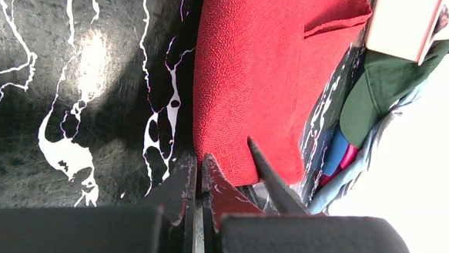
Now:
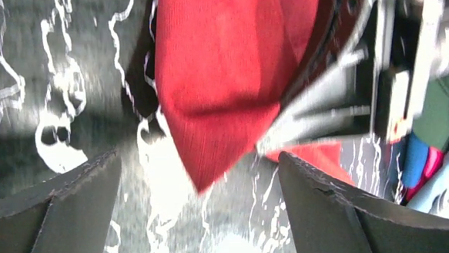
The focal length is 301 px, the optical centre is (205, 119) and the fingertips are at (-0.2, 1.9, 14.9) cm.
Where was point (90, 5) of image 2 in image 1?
out of view
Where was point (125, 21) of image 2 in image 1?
out of view
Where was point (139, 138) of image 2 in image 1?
[146, 132]
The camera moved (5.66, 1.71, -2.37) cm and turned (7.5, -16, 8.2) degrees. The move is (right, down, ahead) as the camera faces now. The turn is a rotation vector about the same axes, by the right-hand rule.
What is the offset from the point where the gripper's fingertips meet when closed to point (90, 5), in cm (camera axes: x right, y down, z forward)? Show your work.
In image 1: out of view, so can't triangulate
Depth by eye ≈ 15.5 cm
Right of the camera = (x - centre x) · depth / focal length = (90 - 205) · 15.5 / 301 = -5.9 cm
Down from the camera = (y - centre y) · depth / focal length = (5 - 119) · 15.5 / 301 = -5.9 cm
From the fingertips = (right, down, depth) - fingertips = (-5.9, -5.9, 15.5) - (-0.2, 1.9, 14.9) = (-5.7, -7.8, 0.6) cm
Is that point where the fingertips would close? no
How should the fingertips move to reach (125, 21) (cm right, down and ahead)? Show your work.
In image 1: out of view, so can't triangulate
Depth by eye ≈ 16.8 cm
Right of the camera = (x - centre x) · depth / focal length = (125 - 205) · 16.8 / 301 = -4.5 cm
Down from the camera = (y - centre y) · depth / focal length = (21 - 119) · 16.8 / 301 = -5.5 cm
From the fingertips = (right, down, depth) - fingertips = (-4.5, -5.5, 16.8) - (-0.2, 1.9, 14.9) = (-4.3, -7.4, 1.9) cm
Is that point where the fingertips would close? no
